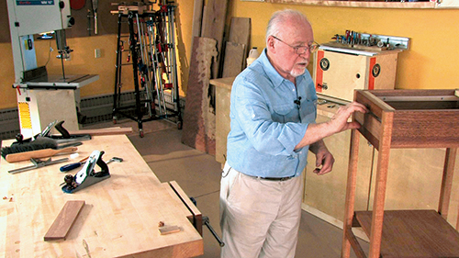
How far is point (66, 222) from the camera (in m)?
1.790
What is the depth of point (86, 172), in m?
2.154
